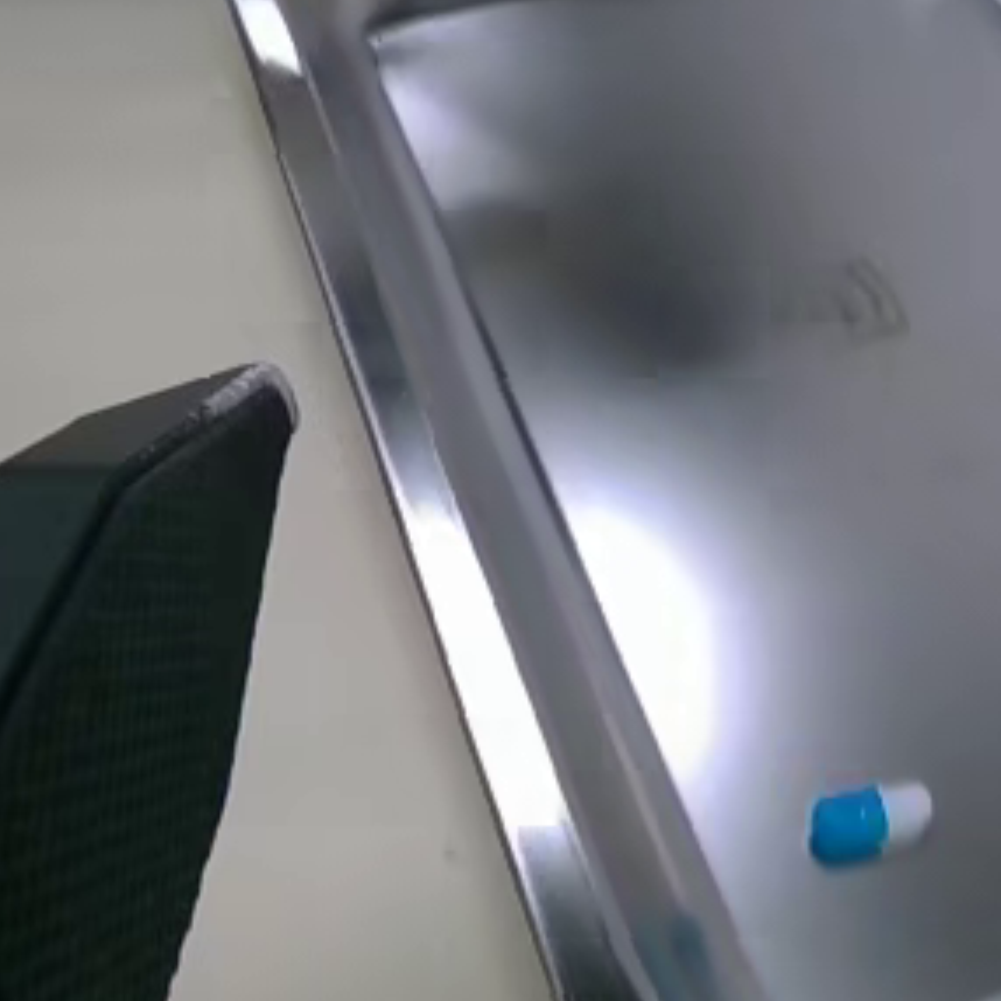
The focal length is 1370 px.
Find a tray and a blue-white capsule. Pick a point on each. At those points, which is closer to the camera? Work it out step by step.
Tray: pixel (817, 236), depth: about 28.7 cm
Blue-white capsule: pixel (873, 820), depth: about 20.4 cm
Depths: 20.4 < 28.7
Closer: blue-white capsule
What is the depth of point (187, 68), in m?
0.314
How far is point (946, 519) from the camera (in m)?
0.245
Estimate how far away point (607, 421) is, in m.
0.255
